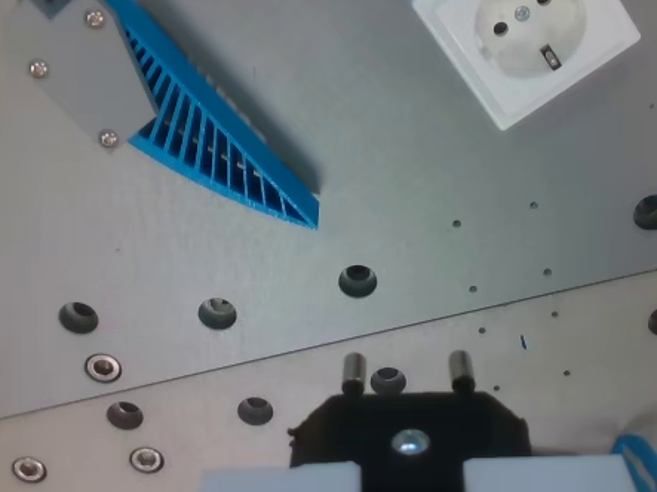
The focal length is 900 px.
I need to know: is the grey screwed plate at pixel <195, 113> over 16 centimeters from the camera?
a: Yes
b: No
a

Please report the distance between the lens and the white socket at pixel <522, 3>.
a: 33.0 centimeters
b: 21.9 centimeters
a

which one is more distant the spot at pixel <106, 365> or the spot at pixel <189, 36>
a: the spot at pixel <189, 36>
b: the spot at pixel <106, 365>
b

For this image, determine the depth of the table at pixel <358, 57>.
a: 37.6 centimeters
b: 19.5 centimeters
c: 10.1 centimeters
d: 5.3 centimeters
a

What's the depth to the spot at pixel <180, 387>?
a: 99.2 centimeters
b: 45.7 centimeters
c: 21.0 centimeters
b

